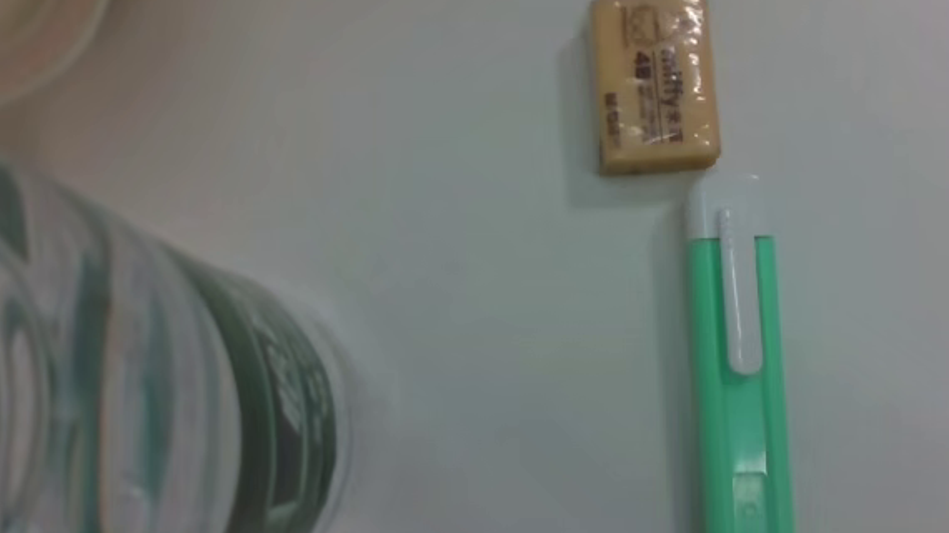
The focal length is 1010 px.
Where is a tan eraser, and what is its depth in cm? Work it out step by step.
Position in the image: (650, 37)
Edges: (597, 86), (713, 78)
Size in the image = √((713 - 597)² + (86 - 78)²) = 116 px
True size ≈ 2.2 cm
Depth = focal length × true size / size in the image = 1010 × 2.2 / 116 = 19.2 cm
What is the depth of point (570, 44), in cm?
20.6
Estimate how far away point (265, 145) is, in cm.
20.5
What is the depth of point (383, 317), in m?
0.20
